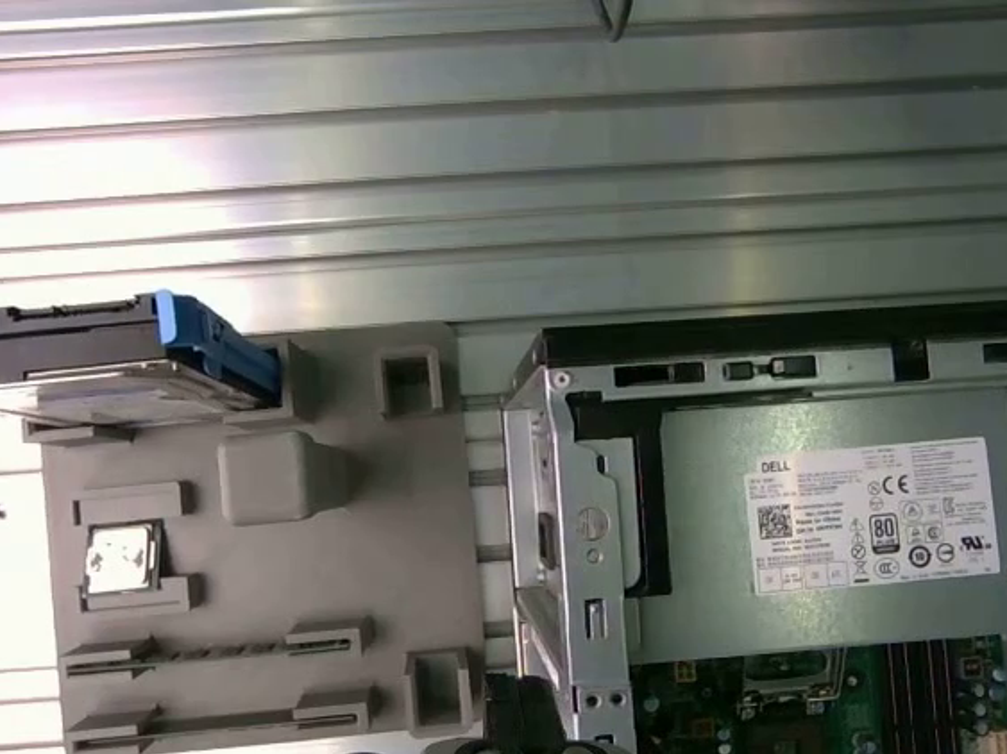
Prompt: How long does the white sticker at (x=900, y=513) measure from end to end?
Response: 7.6 cm.

